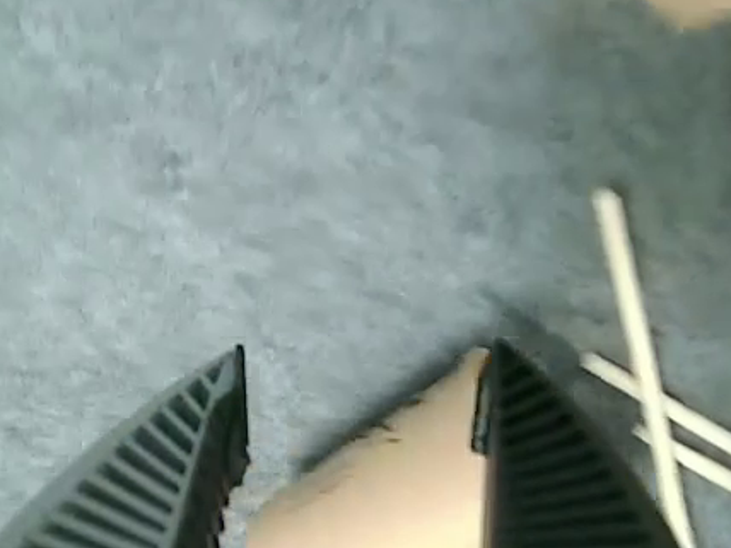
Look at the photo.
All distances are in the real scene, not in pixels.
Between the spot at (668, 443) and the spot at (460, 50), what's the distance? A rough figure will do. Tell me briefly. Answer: About 0.14 m.
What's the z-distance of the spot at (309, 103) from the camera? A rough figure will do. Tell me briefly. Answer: The camera is 0.23 m from the spot at (309, 103).
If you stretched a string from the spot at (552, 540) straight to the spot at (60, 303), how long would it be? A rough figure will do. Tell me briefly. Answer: Roughly 0.20 m in a straight line.
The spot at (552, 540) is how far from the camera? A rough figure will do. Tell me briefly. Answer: About 0.09 m from the camera.
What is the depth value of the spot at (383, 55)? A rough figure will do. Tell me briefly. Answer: I'd estimate 0.22 m.
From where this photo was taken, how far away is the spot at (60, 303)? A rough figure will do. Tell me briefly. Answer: Looks like 0.24 m.
